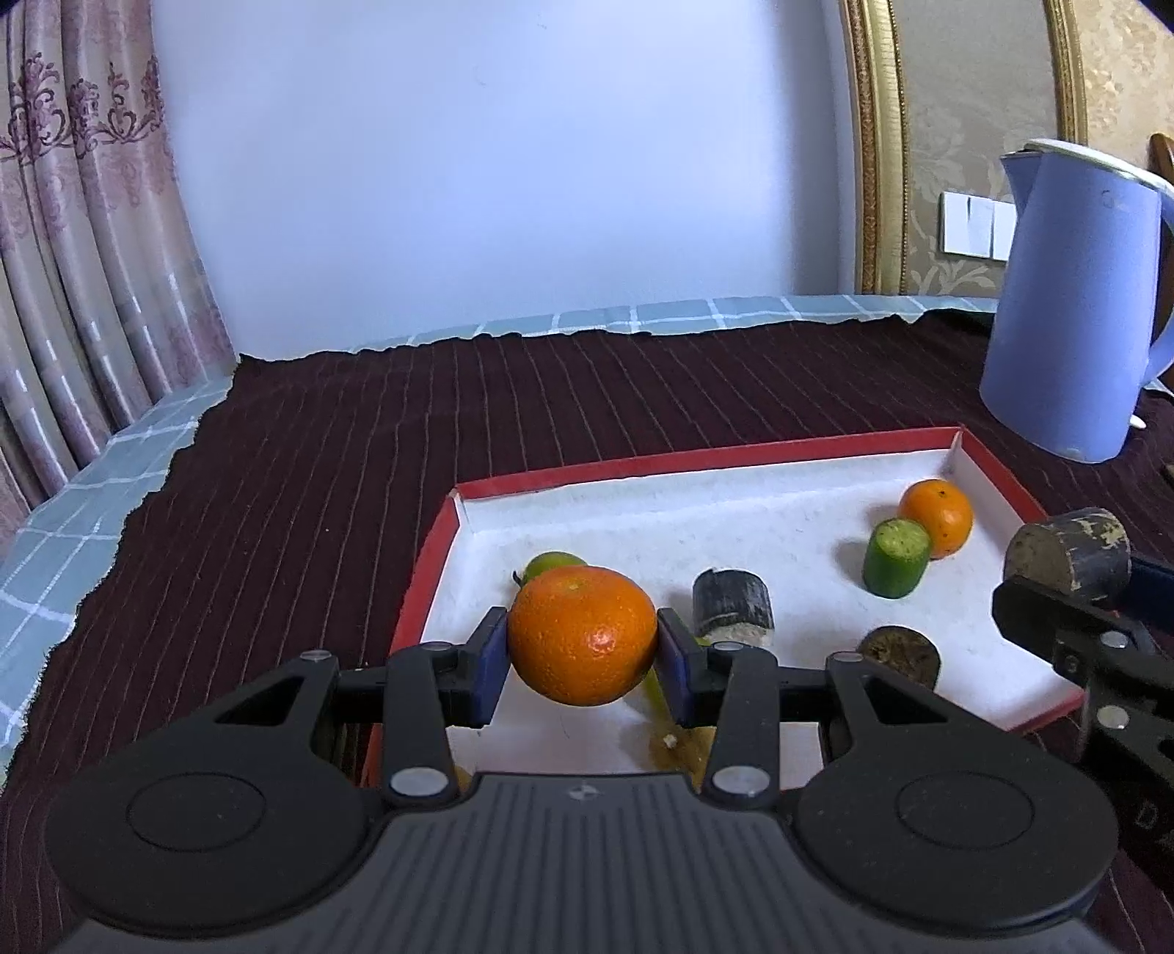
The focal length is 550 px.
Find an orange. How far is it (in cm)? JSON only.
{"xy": [580, 627], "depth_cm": 12.8}
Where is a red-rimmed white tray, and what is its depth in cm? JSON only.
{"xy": [789, 511], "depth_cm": 29.3}
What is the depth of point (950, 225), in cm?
57.8
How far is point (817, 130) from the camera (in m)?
0.634
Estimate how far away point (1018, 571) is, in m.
0.119
